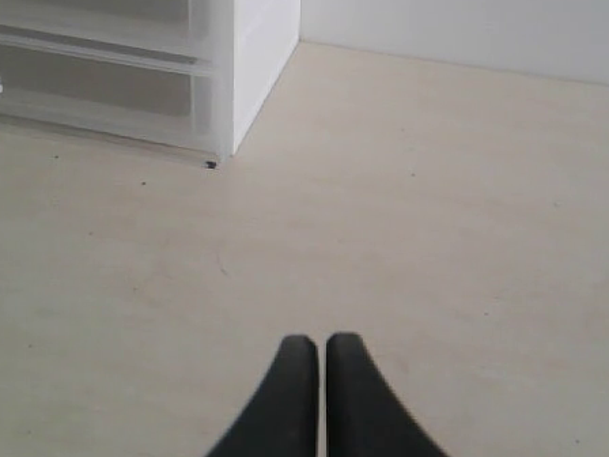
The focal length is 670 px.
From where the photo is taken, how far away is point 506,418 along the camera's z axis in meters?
0.334

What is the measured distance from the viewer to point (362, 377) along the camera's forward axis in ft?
0.325

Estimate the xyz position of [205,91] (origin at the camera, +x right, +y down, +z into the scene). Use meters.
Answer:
(-0.068, -0.095, 0.465)

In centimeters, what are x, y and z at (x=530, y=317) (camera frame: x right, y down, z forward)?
(13.2, 5.2, 38.9)

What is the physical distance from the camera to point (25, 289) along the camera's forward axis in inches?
15.03

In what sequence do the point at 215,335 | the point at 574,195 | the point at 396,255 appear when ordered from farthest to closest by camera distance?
the point at 574,195
the point at 396,255
the point at 215,335

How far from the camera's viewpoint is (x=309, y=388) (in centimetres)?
9.6

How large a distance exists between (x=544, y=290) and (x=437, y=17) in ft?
1.058

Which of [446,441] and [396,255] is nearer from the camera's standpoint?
[446,441]

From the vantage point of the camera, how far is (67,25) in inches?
17.89

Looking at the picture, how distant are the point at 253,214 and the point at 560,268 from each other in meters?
0.203

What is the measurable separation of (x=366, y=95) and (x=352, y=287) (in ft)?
0.835

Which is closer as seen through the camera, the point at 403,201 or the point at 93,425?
the point at 93,425

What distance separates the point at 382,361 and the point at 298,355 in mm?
258

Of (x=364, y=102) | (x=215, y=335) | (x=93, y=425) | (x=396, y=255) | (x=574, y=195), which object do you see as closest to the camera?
(x=93, y=425)

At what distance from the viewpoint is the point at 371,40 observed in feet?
2.142

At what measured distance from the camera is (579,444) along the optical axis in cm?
32.5

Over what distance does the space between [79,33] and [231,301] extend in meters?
0.217

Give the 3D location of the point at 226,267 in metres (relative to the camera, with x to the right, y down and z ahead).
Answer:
(-0.047, 0.023, 0.407)

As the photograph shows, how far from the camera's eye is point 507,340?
0.374 metres

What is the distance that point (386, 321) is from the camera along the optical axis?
14.96 inches

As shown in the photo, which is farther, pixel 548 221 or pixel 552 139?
pixel 552 139

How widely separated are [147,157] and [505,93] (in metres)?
0.340
